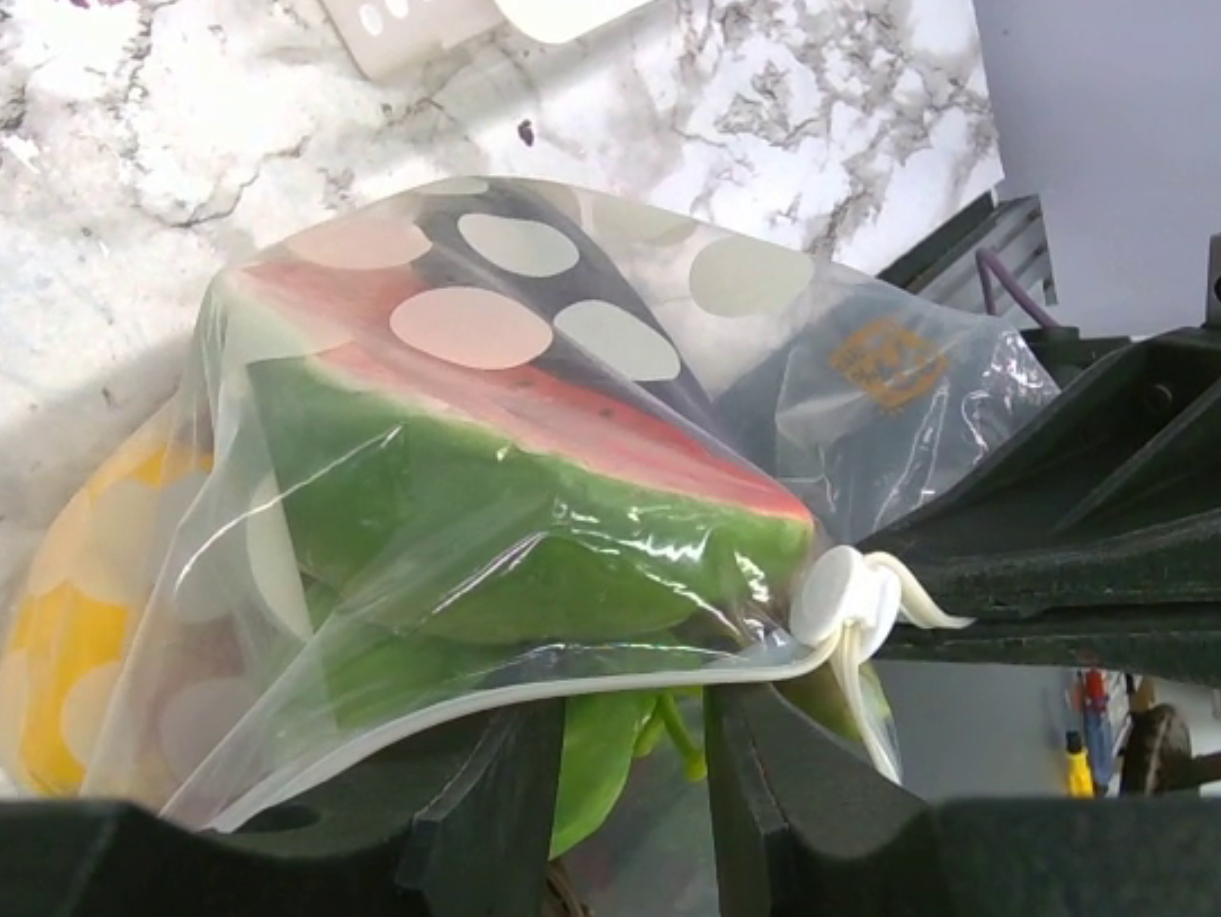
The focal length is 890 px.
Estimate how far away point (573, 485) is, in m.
0.13
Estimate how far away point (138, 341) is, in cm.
24.8
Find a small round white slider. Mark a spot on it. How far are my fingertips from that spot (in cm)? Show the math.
Where the fingertips would meet: at (631, 652), depth ≈ 14.9 cm
Small round white slider: at (848, 591), depth ≈ 12.9 cm
Ahead = object depth - fingertip depth = 12.9 - 14.9 = -2.0 cm
Right of the fingertips ≈ 3.2 cm
Down from the fingertips ≈ -1.1 cm
Total distance = √(ahead² + right² + down²) = √((-2.0)² + 3.2² + (-1.1)²) = 3.9 cm
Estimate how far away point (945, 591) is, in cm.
14.1
